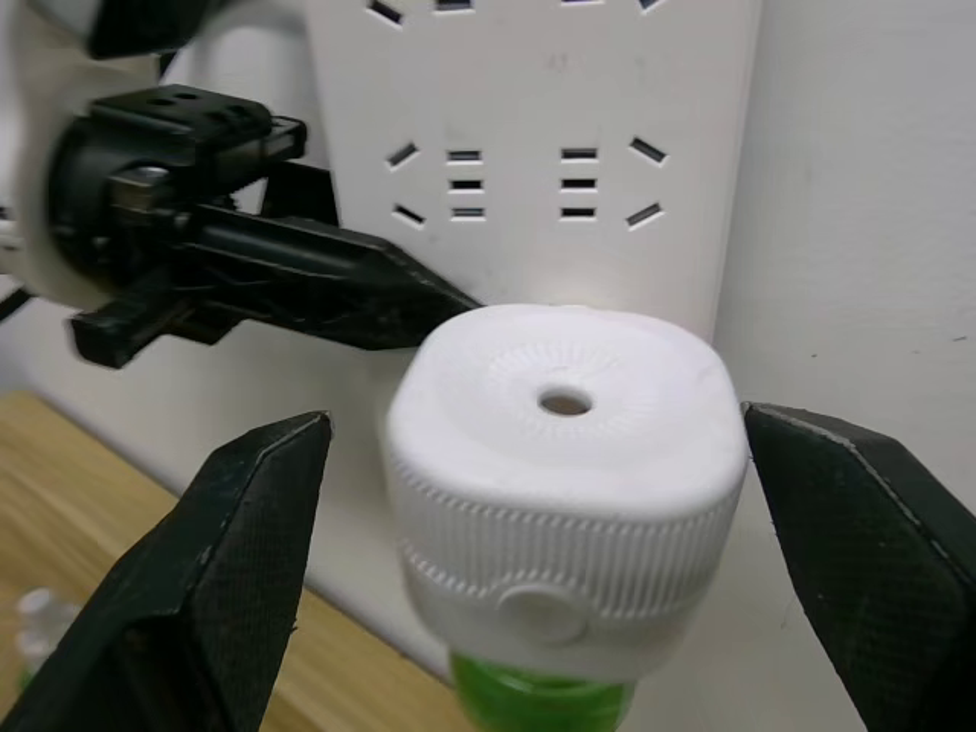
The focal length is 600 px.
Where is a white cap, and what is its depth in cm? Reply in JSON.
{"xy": [568, 450], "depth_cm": 8.8}
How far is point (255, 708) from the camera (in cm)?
7.0
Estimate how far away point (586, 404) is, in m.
0.104
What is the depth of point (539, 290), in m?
0.139
